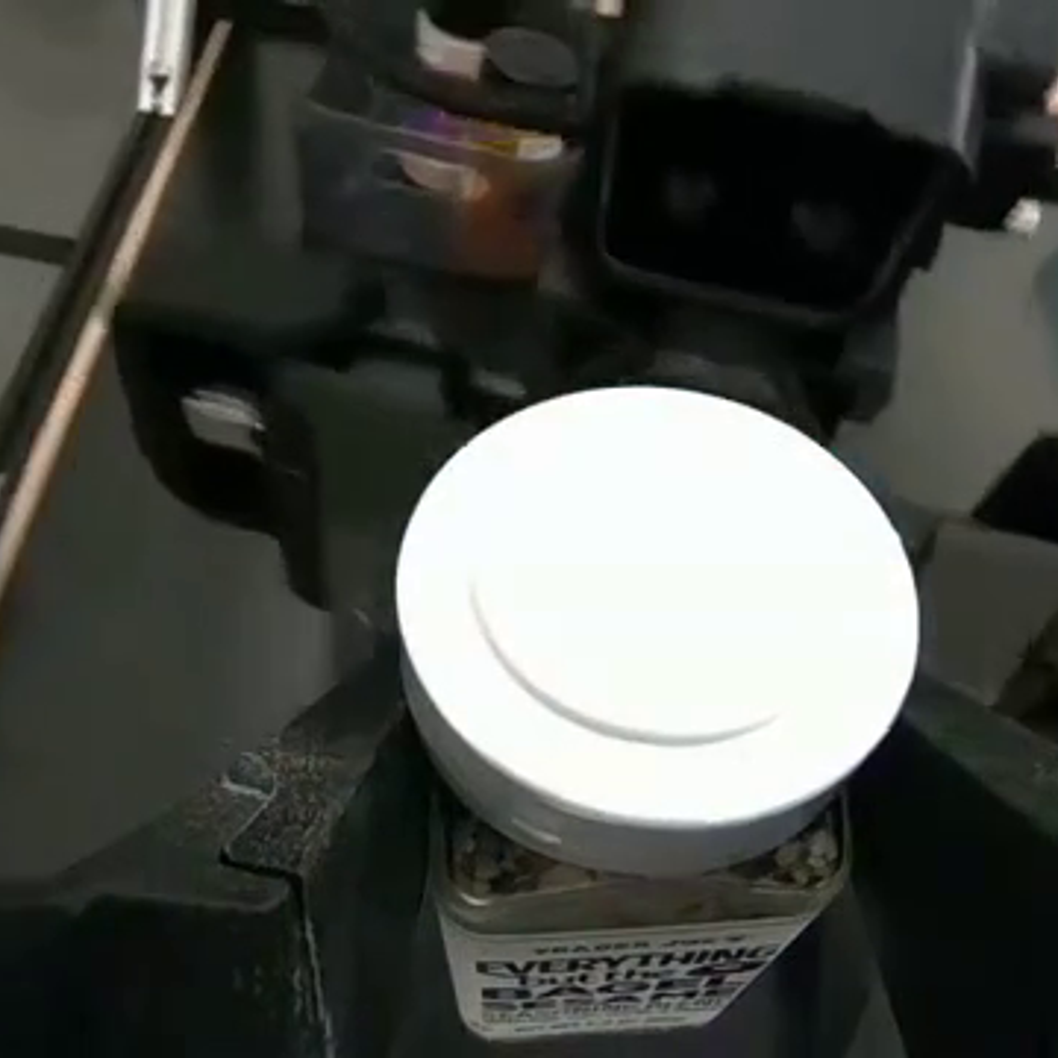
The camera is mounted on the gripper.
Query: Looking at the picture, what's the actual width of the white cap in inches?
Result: approx. 1.7 inches
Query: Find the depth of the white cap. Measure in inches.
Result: approx. 3.1 inches
